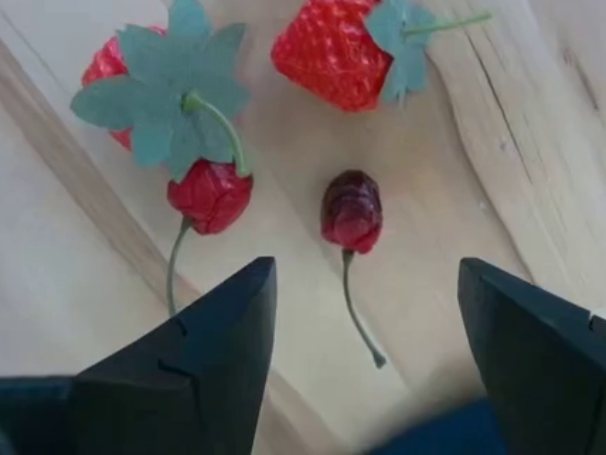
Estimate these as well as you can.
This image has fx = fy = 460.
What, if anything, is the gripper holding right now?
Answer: The gripper is not holding anything; its fingers are open.
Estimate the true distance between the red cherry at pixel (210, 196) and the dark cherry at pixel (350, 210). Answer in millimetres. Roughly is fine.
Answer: 39 millimeters.
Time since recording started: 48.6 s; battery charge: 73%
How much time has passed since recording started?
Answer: 48.6 seconds have passed since recording started.
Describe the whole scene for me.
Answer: Two strawberries with green leaves and two small dark red, cherry-like fruits with stems lie on a light wood-grain surface. Two black gripper fingers reach in from the bottom of the view, with a blurry dark blue shape between them.
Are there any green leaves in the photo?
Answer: Yes, there are.
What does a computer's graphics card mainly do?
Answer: It produces the images shown on the screen.
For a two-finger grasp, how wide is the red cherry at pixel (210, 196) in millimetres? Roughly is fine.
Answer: 18 millimeters.
